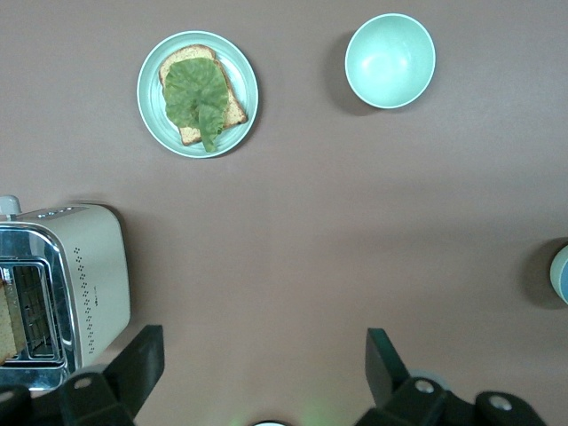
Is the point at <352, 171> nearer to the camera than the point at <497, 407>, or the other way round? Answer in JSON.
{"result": "point at <497, 407>"}
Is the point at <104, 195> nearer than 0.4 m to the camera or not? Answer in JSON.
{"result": false}
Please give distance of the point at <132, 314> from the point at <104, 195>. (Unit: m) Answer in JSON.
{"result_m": 0.234}
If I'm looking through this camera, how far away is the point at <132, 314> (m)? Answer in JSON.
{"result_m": 0.663}
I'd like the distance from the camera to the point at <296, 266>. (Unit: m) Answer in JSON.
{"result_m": 0.635}
